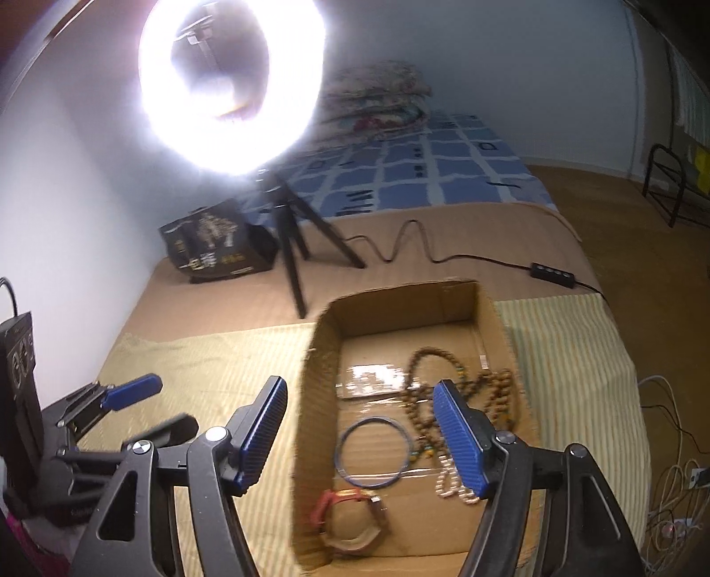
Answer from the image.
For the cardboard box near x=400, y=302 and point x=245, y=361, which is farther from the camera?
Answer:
Point x=245, y=361
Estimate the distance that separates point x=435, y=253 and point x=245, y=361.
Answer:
Approx. 31.4 cm
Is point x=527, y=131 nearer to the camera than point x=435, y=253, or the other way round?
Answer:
Point x=435, y=253
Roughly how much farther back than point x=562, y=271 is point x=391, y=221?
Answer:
Approx. 17.8 cm
